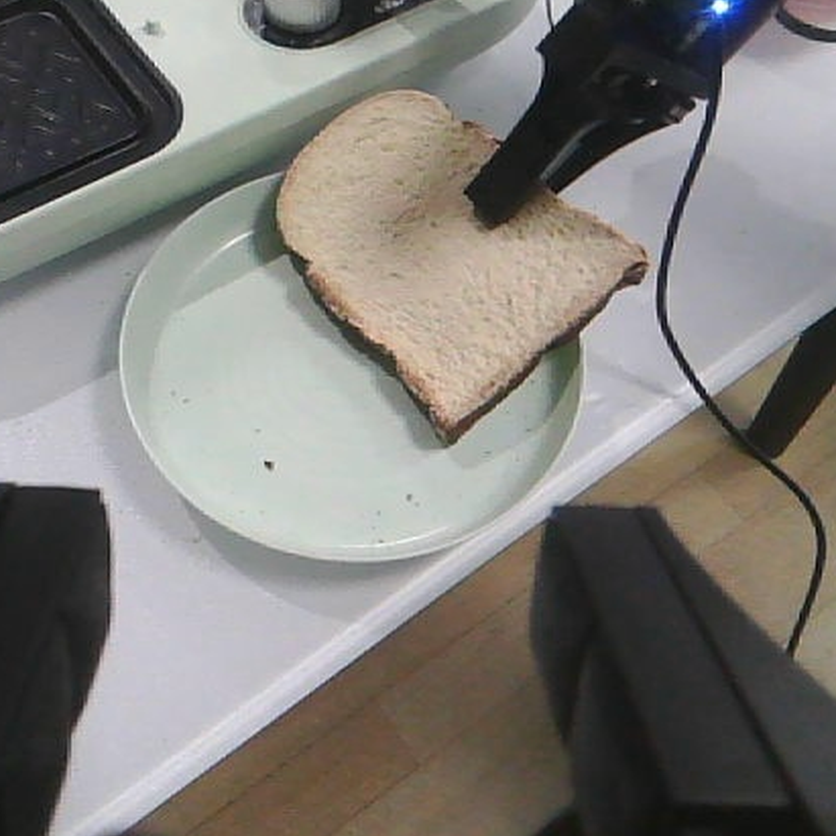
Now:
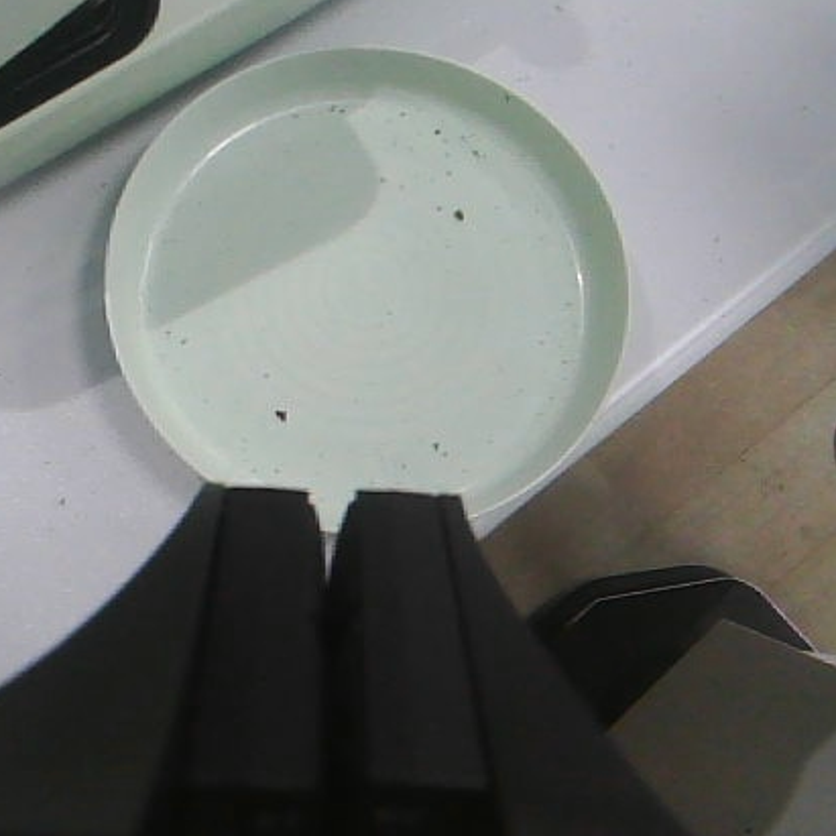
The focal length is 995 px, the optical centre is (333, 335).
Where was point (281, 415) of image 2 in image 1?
[269, 465]
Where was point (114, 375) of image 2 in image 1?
[122, 428]
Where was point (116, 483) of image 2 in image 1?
[116, 520]
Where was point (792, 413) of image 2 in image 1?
[816, 615]
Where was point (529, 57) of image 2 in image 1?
hidden
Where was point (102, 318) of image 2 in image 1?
[116, 381]
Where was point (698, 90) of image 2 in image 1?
[649, 215]
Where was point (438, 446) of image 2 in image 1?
[411, 497]
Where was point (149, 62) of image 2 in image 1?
[173, 161]
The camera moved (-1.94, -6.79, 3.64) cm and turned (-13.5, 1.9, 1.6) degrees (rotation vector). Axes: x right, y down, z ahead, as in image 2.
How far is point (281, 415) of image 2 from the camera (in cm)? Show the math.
Match in image 1: (269, 465)
Lens distortion: small
With the camera's turn undone = (269, 465) rotated by (13.5, -1.9, -1.6) degrees = (236, 232)
Shift in y = 232 - 415 = -183 px
Pixels from centre = 232 - 335 = -103 px
Depth = (focal length * move down - pixels from centre * move ahead) / shift = (995 * (-6.79) - (-103) * 3.64) / (-183) = (-6756.05 - (-374.92)) / (-183) = -6381.13 / (-183) = 34.9 cm
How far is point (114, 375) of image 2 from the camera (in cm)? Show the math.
Match in image 1: (122, 428)
Lens distortion: small
With the camera's turn undone = (122, 428) rotated by (13.5, -1.9, -1.6) degrees = (85, 199)
Shift in y = 199 - 375 = -176 px
Pixels from centre = 199 - 335 = -136 px
Depth = (focal length * move down - pixels from centre * move ahead) / shift = (995 * (-6.79) - (-136) * 3.64) / (-176) = (-6756.05 - (-495.04)) / (-176) = -6261.01 / (-176) = 35.6 cm
